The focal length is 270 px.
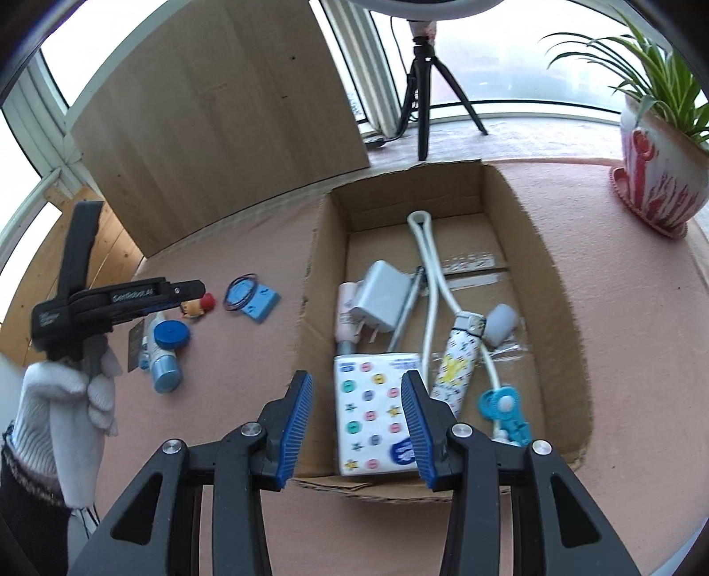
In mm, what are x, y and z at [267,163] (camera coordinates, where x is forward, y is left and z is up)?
(377, 140, 229)

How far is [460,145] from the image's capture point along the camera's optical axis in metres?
0.358

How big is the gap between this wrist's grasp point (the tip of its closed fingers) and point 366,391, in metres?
0.034

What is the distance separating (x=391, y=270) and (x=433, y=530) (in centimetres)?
20.2

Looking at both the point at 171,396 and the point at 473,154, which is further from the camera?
the point at 473,154

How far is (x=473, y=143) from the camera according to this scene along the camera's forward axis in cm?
35.3

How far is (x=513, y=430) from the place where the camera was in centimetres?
13.3

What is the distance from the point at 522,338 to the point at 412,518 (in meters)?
0.156

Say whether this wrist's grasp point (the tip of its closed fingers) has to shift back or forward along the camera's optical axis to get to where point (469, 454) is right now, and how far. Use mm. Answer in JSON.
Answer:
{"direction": "back", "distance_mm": 63}

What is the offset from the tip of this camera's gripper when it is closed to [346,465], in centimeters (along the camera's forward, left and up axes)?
(1.2, 0.6, -5.6)

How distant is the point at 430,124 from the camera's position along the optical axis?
1.372 feet

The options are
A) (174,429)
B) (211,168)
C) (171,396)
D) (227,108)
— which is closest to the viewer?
(174,429)

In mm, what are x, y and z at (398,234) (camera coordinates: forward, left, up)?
(277, -45, 77)

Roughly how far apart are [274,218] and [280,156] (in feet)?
0.343

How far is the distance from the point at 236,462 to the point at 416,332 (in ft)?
0.578

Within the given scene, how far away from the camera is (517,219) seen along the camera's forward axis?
184 mm

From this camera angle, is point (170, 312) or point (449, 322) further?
point (170, 312)

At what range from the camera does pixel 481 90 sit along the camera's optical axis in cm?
36.7

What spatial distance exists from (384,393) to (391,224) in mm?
192

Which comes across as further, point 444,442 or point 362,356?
point 362,356

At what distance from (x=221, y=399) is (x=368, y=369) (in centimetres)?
17.5

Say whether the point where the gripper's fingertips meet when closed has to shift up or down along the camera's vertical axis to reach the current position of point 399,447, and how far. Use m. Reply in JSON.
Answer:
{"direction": "down", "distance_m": 0.046}

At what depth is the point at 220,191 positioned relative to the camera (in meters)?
0.408

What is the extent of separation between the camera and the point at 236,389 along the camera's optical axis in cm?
24.5

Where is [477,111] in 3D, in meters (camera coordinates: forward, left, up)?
(0.388, -0.236, 0.377)

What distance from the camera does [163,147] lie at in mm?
330

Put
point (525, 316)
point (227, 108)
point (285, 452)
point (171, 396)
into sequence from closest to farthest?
point (285, 452) < point (525, 316) < point (171, 396) < point (227, 108)
